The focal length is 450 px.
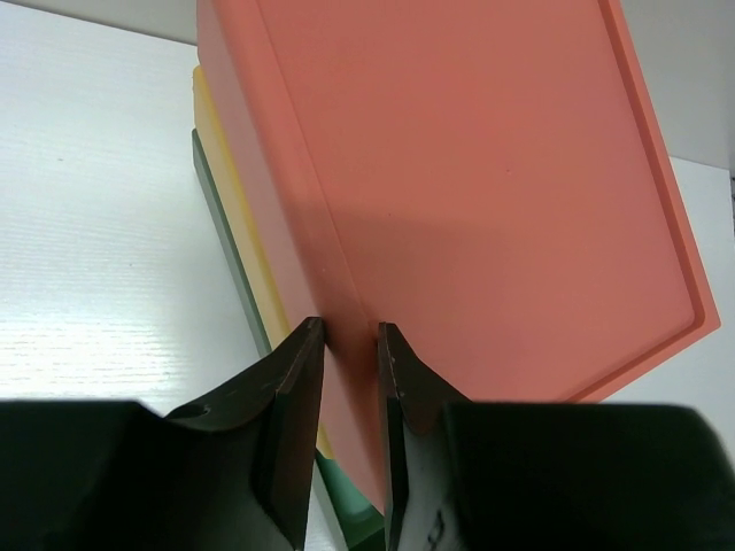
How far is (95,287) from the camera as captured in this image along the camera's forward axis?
310mm

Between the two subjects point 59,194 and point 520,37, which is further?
point 59,194

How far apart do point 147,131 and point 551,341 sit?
0.31 meters

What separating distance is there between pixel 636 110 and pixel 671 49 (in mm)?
237

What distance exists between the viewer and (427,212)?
0.16 metres

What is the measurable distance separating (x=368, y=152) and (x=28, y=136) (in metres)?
0.28

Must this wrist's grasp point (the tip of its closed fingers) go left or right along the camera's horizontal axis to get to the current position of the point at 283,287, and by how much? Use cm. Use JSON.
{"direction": "left", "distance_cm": 2.8}

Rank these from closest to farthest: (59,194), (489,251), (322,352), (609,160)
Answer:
1. (322,352)
2. (489,251)
3. (609,160)
4. (59,194)

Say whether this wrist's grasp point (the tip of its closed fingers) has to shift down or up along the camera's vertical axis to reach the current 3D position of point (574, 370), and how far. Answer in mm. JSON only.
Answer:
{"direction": "down", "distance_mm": 21}

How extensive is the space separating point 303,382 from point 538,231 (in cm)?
12.1

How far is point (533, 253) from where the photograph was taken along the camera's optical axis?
179mm

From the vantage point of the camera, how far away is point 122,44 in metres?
0.33

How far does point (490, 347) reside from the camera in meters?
0.17

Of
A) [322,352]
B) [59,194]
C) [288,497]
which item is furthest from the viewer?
[59,194]

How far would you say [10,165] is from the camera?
29.8 cm

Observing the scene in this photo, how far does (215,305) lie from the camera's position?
1.109ft

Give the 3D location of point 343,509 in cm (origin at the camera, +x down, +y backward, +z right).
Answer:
(17.3, -33.8, -1.8)

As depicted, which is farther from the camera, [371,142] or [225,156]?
[225,156]

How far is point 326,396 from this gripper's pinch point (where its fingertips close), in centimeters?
3.1

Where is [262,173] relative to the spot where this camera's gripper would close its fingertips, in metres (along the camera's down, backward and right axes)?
(-0.053, -0.003, -0.030)

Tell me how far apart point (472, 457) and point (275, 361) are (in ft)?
0.26

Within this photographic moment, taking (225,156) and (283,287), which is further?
(225,156)

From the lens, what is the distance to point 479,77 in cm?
17.3

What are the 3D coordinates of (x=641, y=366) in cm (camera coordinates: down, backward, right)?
(3.8, -19.5, 11.9)

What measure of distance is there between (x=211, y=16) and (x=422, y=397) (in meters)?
0.14

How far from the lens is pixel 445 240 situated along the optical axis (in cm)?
16.4

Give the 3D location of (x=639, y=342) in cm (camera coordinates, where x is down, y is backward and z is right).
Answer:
(2.8, -19.8, 12.0)
